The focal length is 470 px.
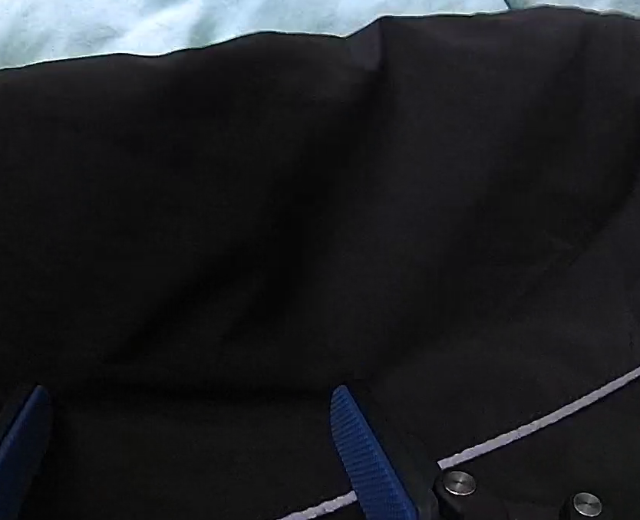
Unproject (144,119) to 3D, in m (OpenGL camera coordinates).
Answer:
(-0.039, 0.033, -0.100)

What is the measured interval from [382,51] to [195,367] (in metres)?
0.10

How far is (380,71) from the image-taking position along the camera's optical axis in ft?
0.39

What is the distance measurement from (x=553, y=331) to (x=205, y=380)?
10.6cm

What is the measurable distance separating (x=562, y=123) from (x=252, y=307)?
114 millimetres

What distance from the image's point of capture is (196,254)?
0.10 m

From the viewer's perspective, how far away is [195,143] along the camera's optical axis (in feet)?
0.34

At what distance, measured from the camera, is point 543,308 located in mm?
137

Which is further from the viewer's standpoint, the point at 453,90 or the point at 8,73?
the point at 453,90

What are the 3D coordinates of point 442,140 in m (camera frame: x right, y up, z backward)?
(0.034, 0.031, -0.123)

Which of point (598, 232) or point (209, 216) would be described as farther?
point (598, 232)

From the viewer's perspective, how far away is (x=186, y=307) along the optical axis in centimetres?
10.5

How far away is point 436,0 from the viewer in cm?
13.1

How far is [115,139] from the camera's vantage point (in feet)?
0.32

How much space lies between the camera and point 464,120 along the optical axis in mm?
124

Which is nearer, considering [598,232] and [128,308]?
[128,308]

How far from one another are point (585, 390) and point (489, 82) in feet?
0.32

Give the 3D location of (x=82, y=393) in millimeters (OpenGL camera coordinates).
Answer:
(-56, -33, -101)

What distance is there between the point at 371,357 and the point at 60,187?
0.285ft

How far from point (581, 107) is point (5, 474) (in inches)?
7.43

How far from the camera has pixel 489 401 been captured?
126 millimetres
